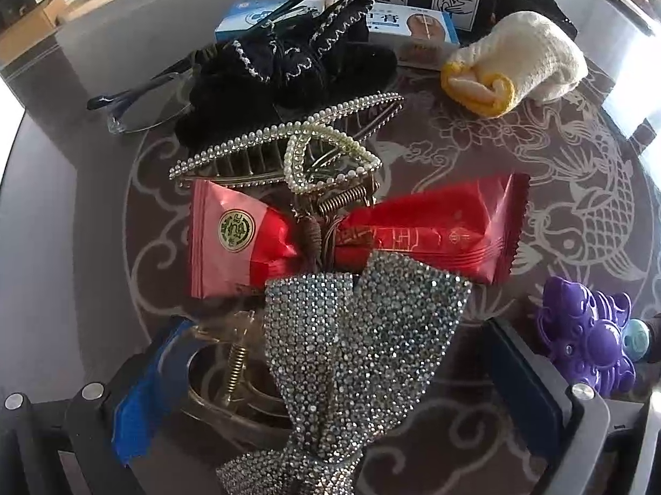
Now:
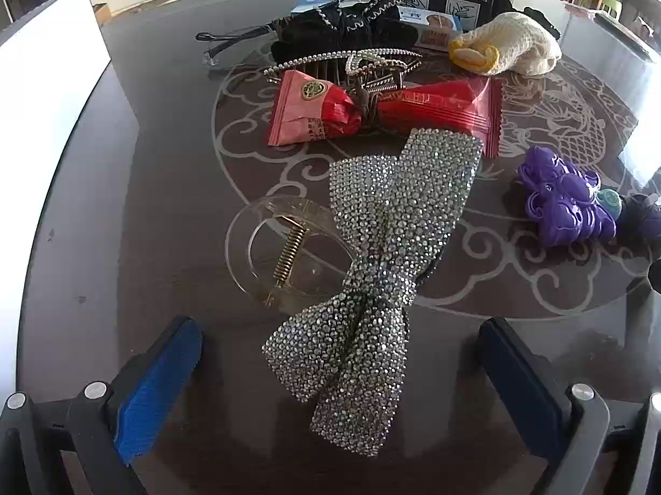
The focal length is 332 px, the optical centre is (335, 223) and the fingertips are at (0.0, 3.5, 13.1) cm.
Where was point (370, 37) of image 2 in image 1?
[324, 83]
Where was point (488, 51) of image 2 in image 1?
[498, 85]
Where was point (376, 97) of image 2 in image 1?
[333, 239]
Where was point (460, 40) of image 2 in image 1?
[457, 62]
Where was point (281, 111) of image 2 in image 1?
[199, 250]
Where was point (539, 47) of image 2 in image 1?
[565, 70]
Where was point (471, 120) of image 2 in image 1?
[479, 257]
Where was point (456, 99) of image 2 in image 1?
[461, 232]
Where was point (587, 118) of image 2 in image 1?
[614, 163]
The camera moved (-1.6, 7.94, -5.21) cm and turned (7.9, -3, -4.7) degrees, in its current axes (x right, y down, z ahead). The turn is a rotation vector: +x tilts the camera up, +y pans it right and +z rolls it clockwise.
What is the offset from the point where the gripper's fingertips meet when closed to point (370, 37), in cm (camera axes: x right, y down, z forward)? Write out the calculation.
In image 1: (324, 83)
Lens distortion: too large to triangulate
Estimated depth ≈ 18.9 cm
Right of the camera ≈ 2.3 cm
Down from the camera ≈ -12.0 cm
Offset = (right, down, depth) - fingertips = (2.3, -12.0, 18.9) - (0.0, 3.5, 13.1) = (2.3, -15.5, 5.8) cm
Would the fingertips close on that exact spot? no
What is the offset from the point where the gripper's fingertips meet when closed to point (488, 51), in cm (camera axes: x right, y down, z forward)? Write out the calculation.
In image 1: (498, 85)
Lens distortion: too large to triangulate
Estimated depth ≈ 19.3 cm
Right of the camera ≈ 10.8 cm
Down from the camera ≈ -12.1 cm
Offset = (right, down, depth) - fingertips = (10.8, -12.1, 19.3) - (0.0, 3.5, 13.1) = (10.8, -15.6, 6.2) cm
Would the fingertips close on that exact spot? no
